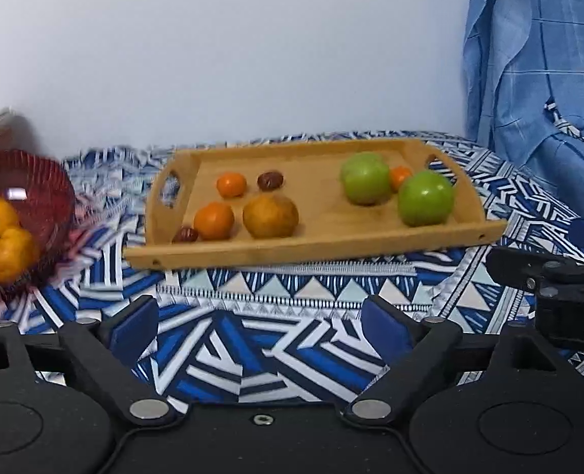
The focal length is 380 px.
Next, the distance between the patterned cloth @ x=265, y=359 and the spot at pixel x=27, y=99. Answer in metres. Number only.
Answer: 0.681
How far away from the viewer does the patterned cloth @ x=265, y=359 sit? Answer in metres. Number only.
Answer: 0.266
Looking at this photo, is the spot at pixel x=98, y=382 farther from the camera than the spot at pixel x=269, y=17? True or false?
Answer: False
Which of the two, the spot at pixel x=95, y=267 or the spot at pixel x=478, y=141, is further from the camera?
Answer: spot at pixel x=478, y=141
